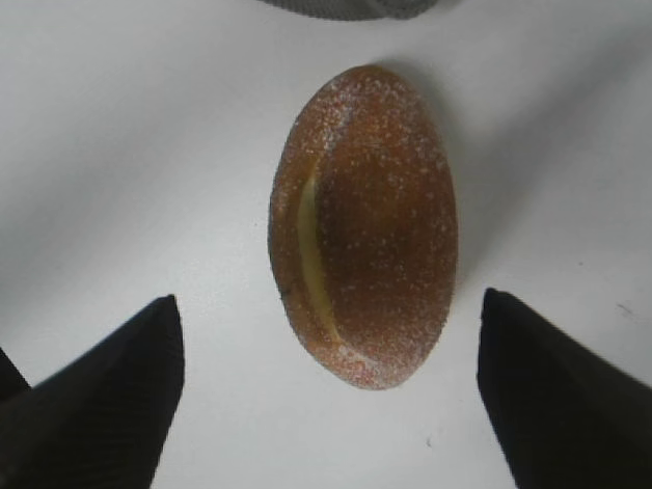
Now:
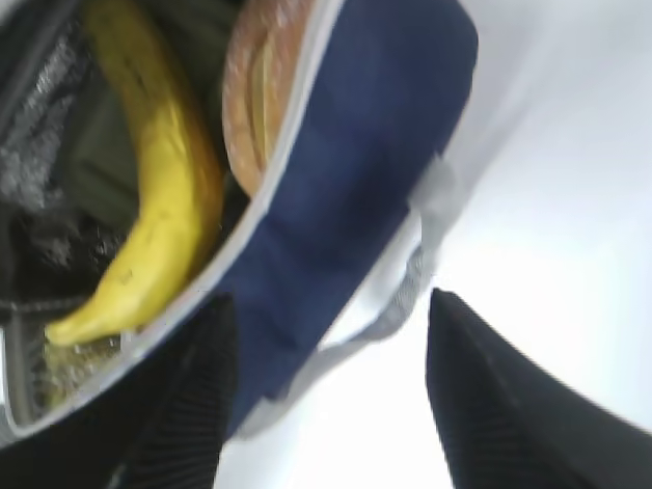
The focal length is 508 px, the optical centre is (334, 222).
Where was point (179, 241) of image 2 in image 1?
out of view
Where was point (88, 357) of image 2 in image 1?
out of view
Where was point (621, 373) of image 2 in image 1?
out of view
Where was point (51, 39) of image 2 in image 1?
out of view
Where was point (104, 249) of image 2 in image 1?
out of view
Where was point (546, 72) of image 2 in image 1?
out of view
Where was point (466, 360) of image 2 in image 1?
on the gripper
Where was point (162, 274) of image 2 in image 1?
out of view
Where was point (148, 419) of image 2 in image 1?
on the gripper
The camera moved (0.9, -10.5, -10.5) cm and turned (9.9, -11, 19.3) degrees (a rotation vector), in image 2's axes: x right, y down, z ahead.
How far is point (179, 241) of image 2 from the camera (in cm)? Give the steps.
In image 1: out of view, so can't triangulate
Depth by eye ≈ 23.1 cm
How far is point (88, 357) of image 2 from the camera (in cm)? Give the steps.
In image 1: out of view, so can't triangulate
Depth by eye ≈ 24.7 cm
